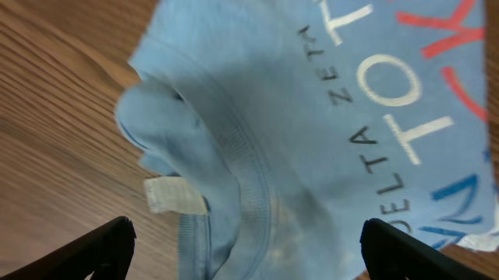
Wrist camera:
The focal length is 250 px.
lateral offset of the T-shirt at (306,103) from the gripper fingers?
4.3cm right
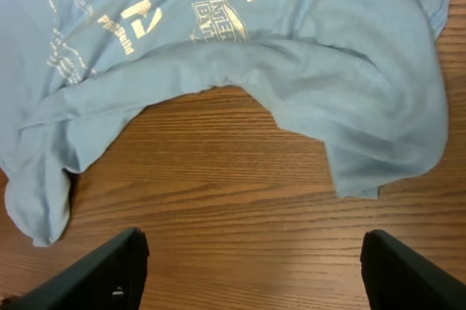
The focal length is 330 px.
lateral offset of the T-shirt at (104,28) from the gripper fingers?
17.3cm left
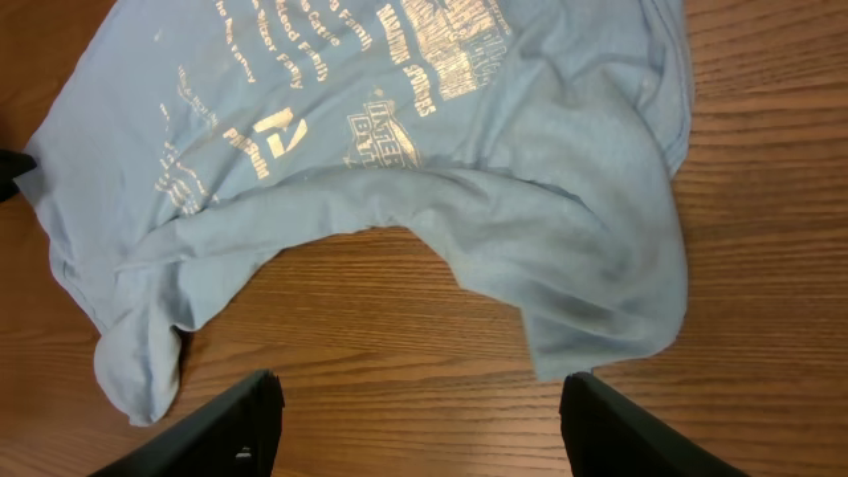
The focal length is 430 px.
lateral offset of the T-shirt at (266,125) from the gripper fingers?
12.9cm left
